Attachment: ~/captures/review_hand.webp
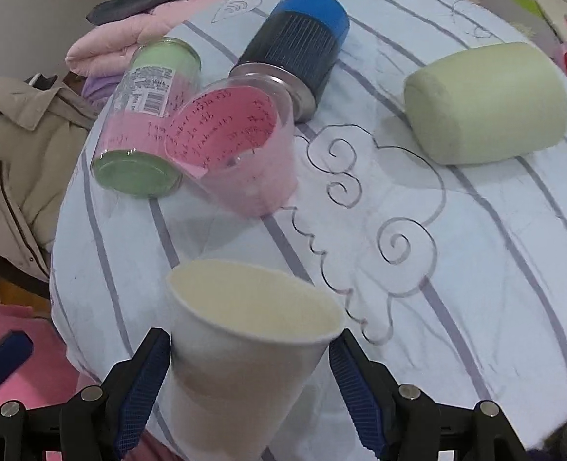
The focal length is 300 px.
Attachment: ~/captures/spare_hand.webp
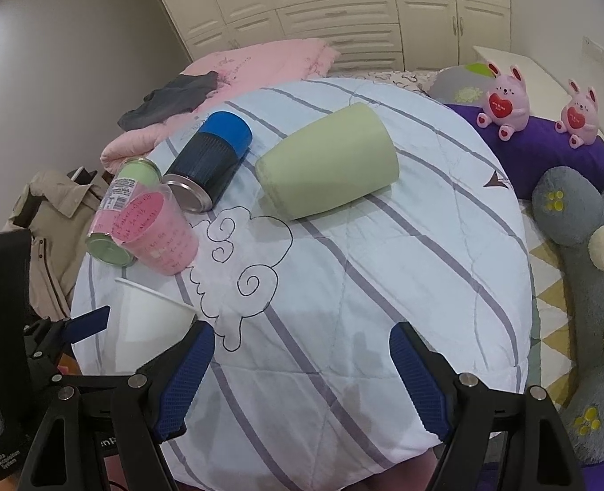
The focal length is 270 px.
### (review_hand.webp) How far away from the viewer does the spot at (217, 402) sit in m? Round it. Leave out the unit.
0.09

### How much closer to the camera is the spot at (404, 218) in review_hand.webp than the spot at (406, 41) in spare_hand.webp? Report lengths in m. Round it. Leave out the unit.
1.14

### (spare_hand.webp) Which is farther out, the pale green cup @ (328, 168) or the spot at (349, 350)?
pale green cup @ (328, 168)

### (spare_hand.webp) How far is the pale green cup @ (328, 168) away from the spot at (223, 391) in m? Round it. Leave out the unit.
0.18

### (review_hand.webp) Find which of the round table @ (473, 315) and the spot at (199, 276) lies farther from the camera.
round table @ (473, 315)

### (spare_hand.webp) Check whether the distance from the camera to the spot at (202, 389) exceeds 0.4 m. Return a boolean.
False

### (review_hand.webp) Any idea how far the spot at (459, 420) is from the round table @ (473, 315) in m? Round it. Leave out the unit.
0.10

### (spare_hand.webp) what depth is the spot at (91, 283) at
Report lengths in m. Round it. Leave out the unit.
0.27

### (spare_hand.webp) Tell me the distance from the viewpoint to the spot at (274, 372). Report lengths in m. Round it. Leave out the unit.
0.17

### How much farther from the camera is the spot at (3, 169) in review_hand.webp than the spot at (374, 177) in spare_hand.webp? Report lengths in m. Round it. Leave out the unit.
0.29

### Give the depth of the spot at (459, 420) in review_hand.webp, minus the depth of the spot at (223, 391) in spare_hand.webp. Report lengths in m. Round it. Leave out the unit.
-0.10

